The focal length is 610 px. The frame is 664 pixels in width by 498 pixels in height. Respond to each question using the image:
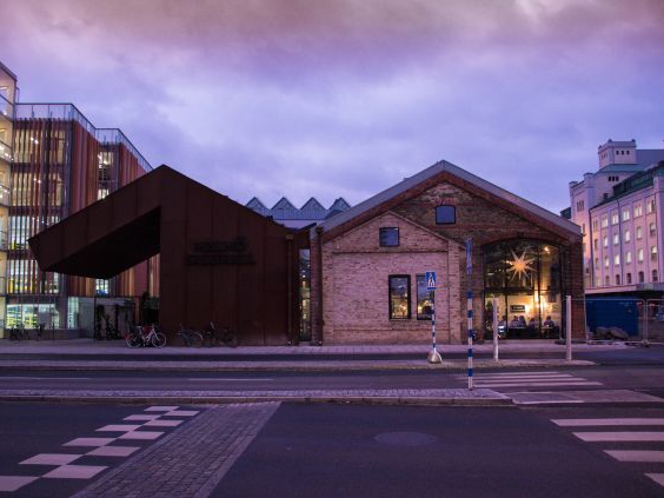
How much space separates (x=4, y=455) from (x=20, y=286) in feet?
142

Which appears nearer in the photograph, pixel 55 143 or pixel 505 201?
pixel 505 201

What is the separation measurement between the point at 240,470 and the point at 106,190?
5423 centimetres

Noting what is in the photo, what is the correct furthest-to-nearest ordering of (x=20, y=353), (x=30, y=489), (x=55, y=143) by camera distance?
(x=55, y=143) > (x=20, y=353) > (x=30, y=489)

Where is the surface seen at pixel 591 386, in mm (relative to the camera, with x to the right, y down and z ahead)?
(5839, 3099, 13866)

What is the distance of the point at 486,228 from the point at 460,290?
3.61 meters

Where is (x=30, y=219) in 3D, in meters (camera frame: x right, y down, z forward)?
(-23.32, -2.27, 47.26)

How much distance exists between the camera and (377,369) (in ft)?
62.4

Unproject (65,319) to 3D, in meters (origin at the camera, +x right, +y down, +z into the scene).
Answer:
(-20.32, 5.38, 46.66)

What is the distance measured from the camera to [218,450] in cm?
804

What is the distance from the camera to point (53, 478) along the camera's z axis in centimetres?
677

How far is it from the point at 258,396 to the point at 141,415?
2.52 m

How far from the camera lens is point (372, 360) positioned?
2151 cm

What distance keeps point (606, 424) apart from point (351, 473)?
191 inches

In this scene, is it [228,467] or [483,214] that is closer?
[228,467]

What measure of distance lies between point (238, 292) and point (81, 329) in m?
23.2

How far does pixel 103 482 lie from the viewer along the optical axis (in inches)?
258

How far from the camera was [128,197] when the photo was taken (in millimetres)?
30782

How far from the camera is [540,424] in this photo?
9729 millimetres

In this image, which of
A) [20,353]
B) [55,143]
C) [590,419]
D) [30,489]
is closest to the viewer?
[30,489]

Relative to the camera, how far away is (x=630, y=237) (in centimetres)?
7679

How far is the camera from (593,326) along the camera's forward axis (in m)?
32.5

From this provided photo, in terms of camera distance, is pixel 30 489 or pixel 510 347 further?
pixel 510 347
